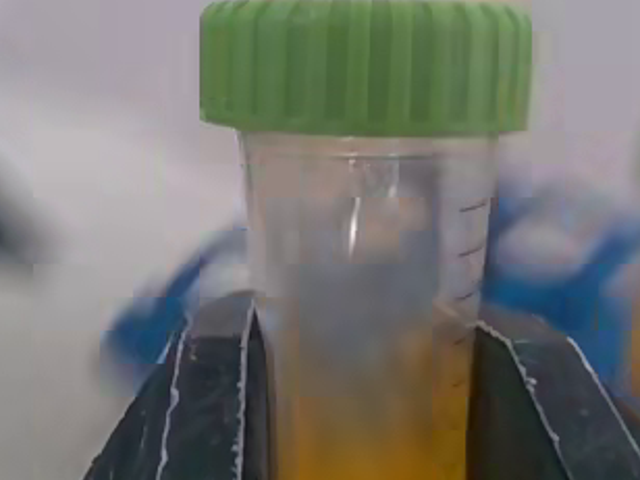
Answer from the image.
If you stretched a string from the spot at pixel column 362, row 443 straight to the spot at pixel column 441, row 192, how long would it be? 2.7 centimeters.
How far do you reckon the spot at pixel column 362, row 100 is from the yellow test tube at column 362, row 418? 3.2 centimeters.
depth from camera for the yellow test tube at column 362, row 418 8.3 centimeters.
